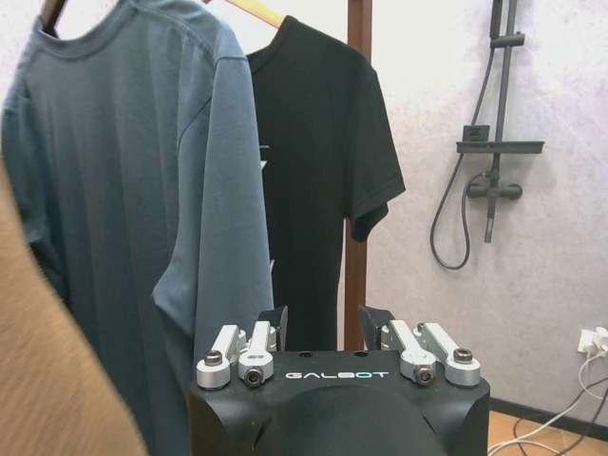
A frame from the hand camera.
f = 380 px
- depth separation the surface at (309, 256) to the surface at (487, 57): 0.86 m
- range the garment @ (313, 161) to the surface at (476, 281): 1.28 m
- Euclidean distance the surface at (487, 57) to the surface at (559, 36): 0.22 m
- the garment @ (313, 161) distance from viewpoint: 0.49 m
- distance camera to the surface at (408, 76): 1.50 m
